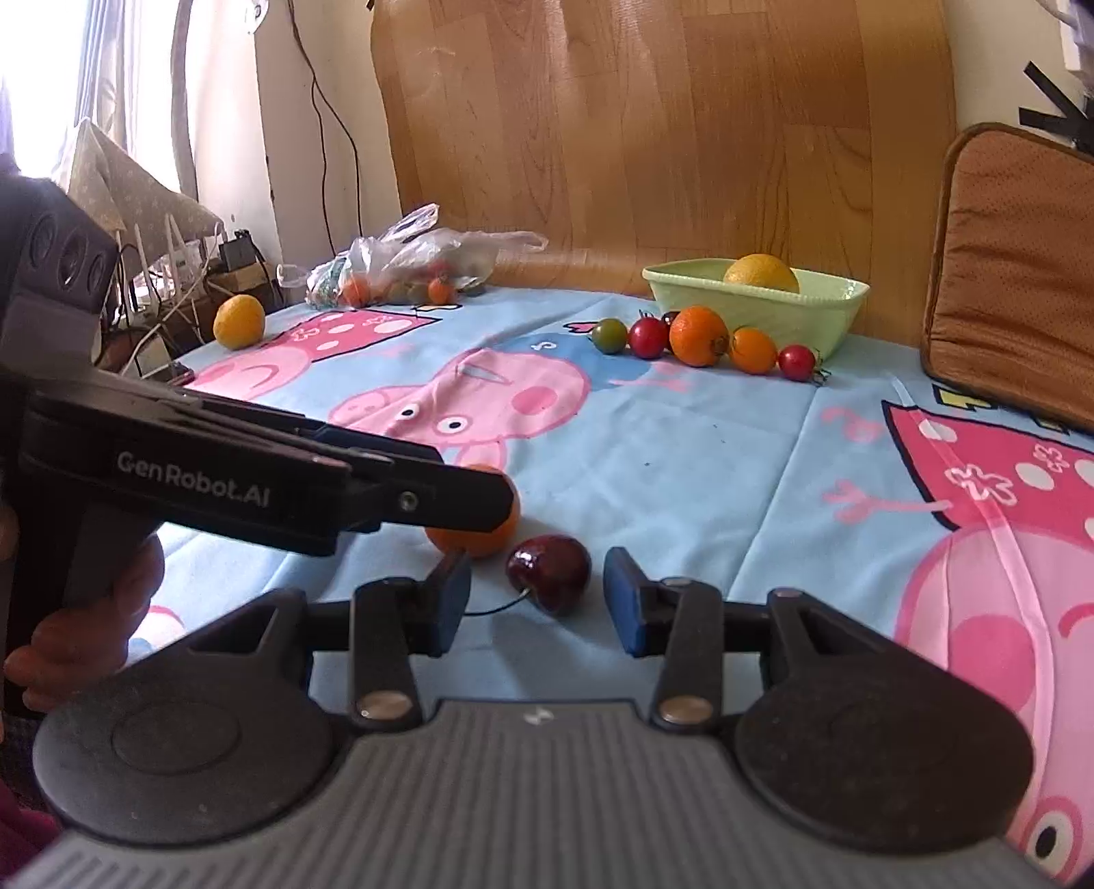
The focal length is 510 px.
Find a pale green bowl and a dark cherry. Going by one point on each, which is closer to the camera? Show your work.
Pale green bowl: at (818, 316), depth ~ 29.9 cm
Dark cherry: at (552, 566), depth ~ 14.9 cm
Compare the depths: 14.9 < 29.9
Closer to the camera: dark cherry
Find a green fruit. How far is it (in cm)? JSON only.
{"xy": [609, 334], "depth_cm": 35.9}
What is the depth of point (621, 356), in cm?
35.9
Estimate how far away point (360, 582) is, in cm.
18.2
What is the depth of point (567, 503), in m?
0.21
